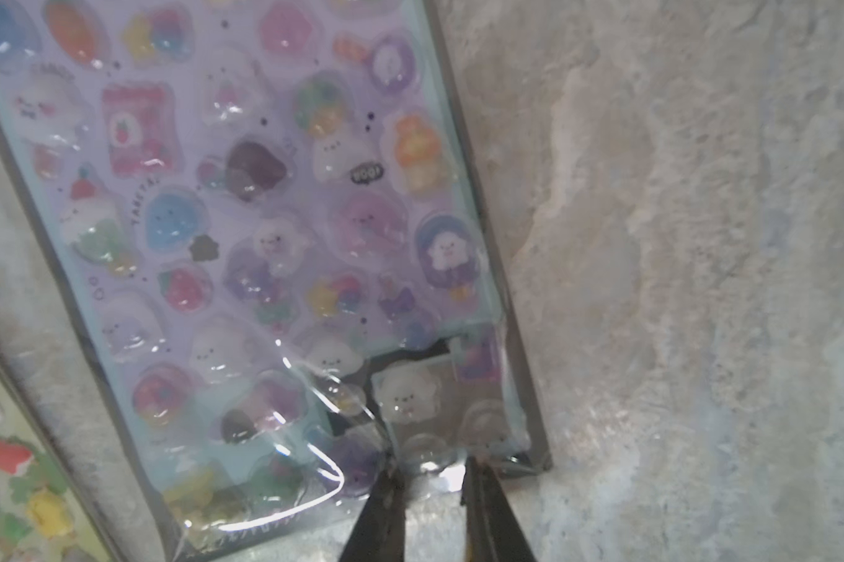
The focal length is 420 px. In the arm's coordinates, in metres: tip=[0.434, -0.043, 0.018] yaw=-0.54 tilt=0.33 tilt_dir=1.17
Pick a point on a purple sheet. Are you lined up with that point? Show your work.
Purple sheet: pixel (217, 108)
Spot straight below the gripper: (438, 475)
Gap right in the picture ≈ -0.045 m
Gap up in the picture ≈ 0.077 m
Picture right, in the arm's axes = (cos(yaw), sin(yaw)) = (cos(-0.54), sin(-0.54)) = (0.858, -0.514)
Picture up, in the arm's axes = (-sin(yaw), cos(yaw)) = (0.514, 0.858)
Move = gap right × picture right + gap up × picture up = -0.045 × (0.858, -0.514) + 0.077 × (0.514, 0.858) = (0.001, 0.089) m
Target = tip + move = (0.434, -0.043) + (0.001, 0.089) = (0.435, 0.046) m
Length of the move = √(0.001² + 0.089²) = 0.089 m
Lined up (within 0.02 m)? 0.089 ≥ 0.02, so no
